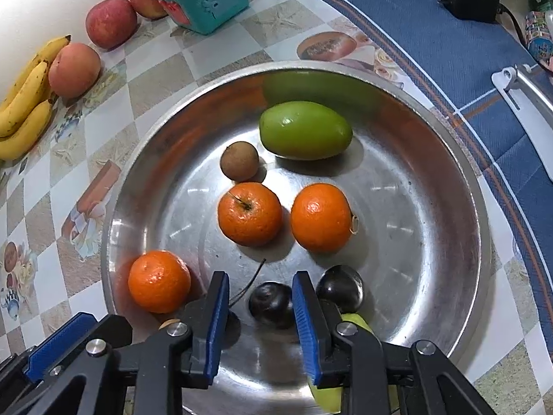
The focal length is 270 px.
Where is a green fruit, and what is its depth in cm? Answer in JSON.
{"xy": [294, 130], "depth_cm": 14.9}
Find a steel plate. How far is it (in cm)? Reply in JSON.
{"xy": [420, 246], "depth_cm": 14.0}
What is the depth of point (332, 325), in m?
0.082
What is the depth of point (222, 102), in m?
0.174
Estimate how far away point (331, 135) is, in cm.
14.6
